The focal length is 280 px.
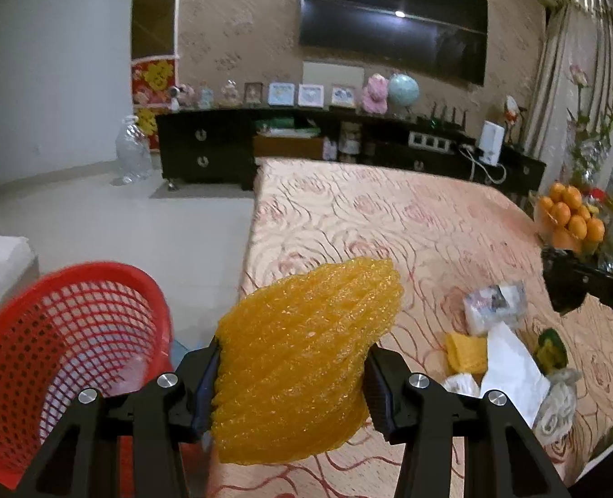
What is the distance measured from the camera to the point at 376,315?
0.317 feet

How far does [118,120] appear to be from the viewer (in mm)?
1496

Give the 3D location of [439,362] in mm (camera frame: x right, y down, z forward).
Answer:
(122, 102, 220)

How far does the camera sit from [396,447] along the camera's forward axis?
0.510 feet

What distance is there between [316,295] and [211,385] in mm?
48

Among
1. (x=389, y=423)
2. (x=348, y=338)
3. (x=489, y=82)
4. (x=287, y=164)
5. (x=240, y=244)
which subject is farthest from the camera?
(x=489, y=82)

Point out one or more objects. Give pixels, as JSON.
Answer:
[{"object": "red plastic mesh basket", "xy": [60, 352]}, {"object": "yellow ribbed foam fruit net", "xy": [304, 361]}]

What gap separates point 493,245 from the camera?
1.335ft

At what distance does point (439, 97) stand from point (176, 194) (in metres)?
1.763

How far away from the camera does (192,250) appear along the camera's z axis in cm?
98.9

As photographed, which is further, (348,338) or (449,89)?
(449,89)

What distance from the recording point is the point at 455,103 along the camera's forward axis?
5.093 ft

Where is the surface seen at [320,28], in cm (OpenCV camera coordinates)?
(9.5, -123.0, 120.0)

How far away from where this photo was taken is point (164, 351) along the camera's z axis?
0.132 meters

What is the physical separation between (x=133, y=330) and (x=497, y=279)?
0.451 metres

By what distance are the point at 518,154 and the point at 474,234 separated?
149.0 cm

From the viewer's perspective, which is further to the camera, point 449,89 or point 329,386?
point 449,89

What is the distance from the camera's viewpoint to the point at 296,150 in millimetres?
1374
